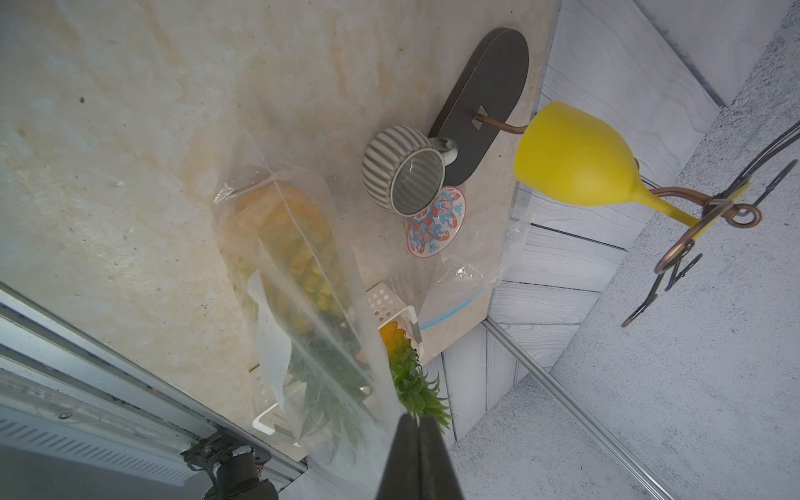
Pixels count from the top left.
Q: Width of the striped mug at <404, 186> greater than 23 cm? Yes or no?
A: no
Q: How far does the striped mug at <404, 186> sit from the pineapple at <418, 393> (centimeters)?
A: ~33.4 cm
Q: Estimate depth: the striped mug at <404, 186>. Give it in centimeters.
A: ~37.0 cm
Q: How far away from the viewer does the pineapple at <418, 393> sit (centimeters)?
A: ~49.6 cm
